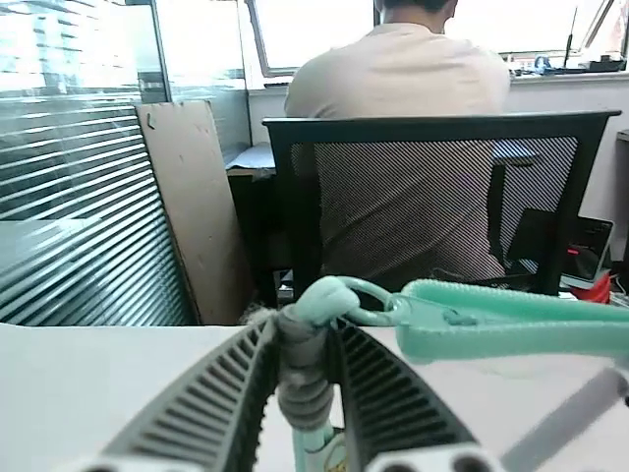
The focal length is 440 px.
[request] Estimate the real-world distance between the spot at (255, 347) and the brown board at (198, 226). (in cm)
[reply] 112.2
[request] How much is the distance from the spot at (255, 128) to the spot at (598, 181)? (in cm)
[reply] 161.3
[request] Find the distance between the brown board at (198, 226) and the camera. (in cm)
[reply] 119.0
[request] depth from camera for the spot at (255, 347)
(in cm)
[reply] 11.0
